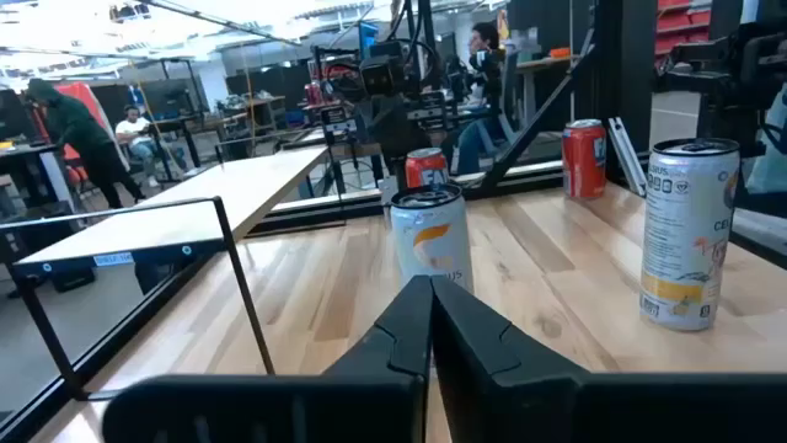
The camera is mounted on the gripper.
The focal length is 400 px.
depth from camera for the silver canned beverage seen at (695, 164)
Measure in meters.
0.289 meters

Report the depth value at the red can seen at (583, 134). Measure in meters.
0.647 meters

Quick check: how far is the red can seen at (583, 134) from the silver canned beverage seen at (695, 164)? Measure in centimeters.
38.3 centimeters

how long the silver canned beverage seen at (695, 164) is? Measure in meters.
0.159 meters

